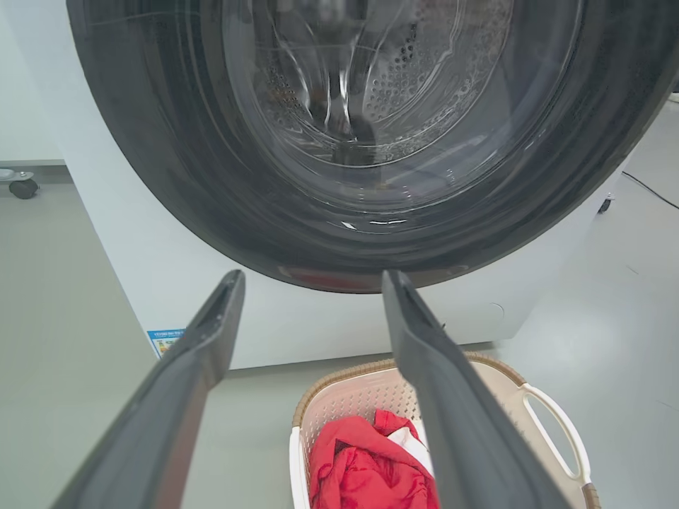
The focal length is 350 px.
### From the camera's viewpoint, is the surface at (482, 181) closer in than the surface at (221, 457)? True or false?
True.

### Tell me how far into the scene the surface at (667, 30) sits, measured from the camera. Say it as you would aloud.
Twenty-nine centimetres.

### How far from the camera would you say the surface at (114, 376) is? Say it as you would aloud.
Fifty centimetres.

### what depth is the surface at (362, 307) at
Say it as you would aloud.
Fifty centimetres.

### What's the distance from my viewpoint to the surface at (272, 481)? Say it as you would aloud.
Forty-four centimetres.

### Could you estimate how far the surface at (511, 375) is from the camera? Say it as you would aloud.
Forty-three centimetres.

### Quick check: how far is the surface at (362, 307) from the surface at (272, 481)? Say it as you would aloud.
Twenty-six centimetres.

